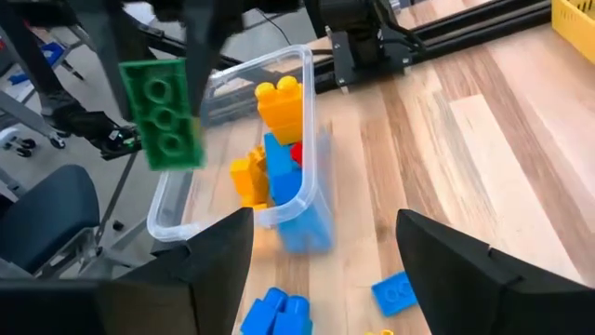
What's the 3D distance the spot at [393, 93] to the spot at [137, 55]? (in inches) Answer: 15.7
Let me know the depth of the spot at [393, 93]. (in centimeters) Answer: 48.8
